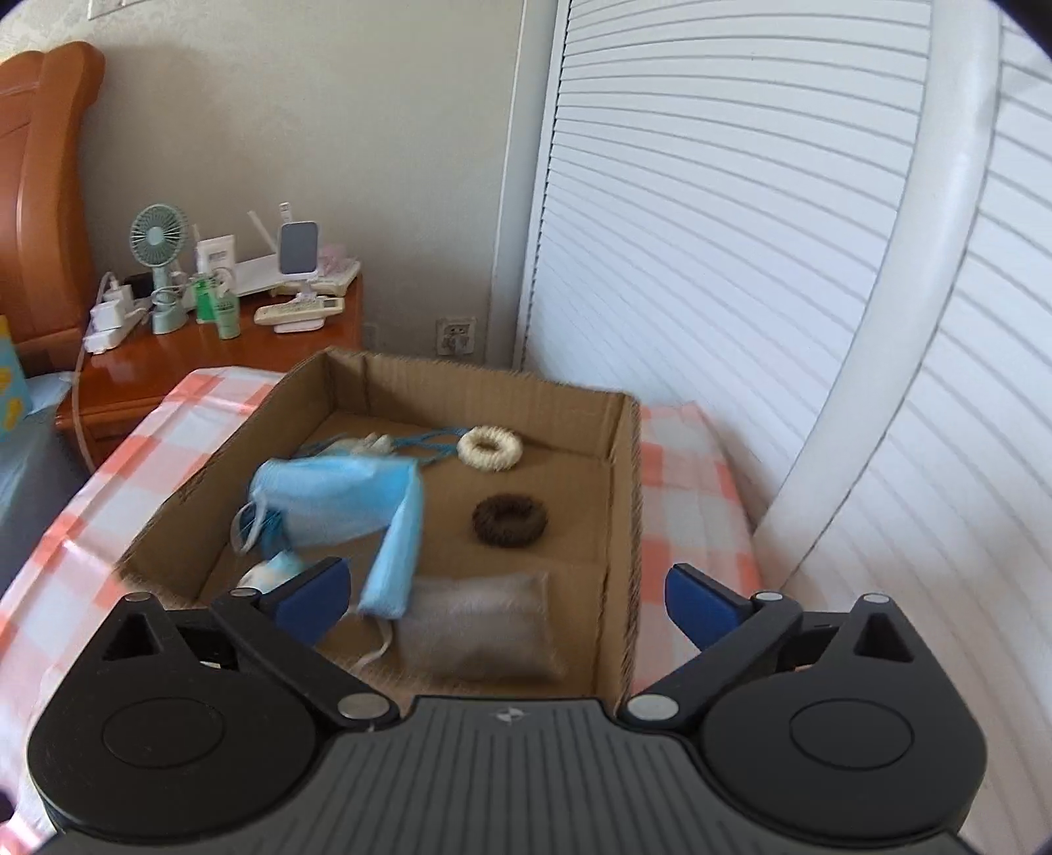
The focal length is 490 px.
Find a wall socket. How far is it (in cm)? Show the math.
Position in the image: (455, 327)
Edges: (436, 338), (476, 338)
Span in pixels = 476 - 436 = 40 px
Physical span ≈ 9.0 cm
Distance from the camera = focal length × physical span / span in pixels = 490 × 9.0 / 40 = 110.2 cm
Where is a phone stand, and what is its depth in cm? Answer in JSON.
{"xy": [300, 247], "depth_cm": 63.3}
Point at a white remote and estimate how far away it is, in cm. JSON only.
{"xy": [300, 310], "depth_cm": 66.3}
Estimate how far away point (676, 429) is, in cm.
45.0
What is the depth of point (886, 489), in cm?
23.5
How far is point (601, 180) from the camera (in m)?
0.619
